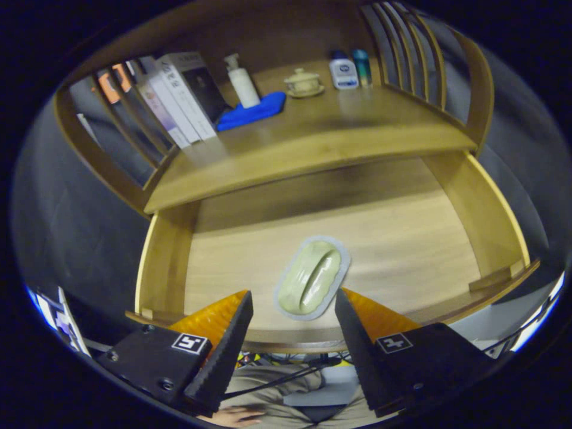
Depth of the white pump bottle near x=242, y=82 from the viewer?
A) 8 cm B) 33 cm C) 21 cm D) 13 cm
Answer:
B
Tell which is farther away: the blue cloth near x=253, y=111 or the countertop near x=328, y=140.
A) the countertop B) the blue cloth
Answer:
B
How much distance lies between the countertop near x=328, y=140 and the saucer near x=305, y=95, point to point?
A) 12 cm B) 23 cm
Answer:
B
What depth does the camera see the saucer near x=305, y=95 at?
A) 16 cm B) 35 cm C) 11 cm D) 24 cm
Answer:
B
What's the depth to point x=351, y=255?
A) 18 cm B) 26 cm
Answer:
B
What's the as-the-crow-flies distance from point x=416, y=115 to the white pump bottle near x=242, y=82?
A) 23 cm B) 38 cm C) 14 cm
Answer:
B
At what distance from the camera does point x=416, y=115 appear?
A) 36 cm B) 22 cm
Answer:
B
